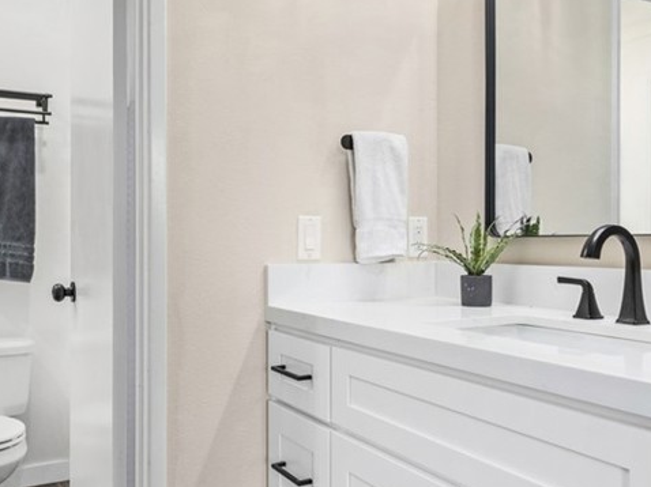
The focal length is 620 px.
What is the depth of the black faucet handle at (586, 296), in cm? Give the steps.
Opposite edges: (557, 277), (602, 318)
Actual size: about 13.1 cm
Size in pixels = sqrt((602 - 557)^2 + (318 - 277)^2) = 61 px
Depth = focal length * actual size / size in pixels = 620 * 13.1 / 61 = 133.1 cm
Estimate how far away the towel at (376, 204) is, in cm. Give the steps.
Opposite edges: (372, 131), (387, 261)
Actual size: about 35.5 cm
Size in pixels = sqrt((387 - 372)^2 + (261 - 131)^2) = 131 px
Depth = focal length * actual size / size in pixels = 620 * 35.5 / 131 = 168.0 cm
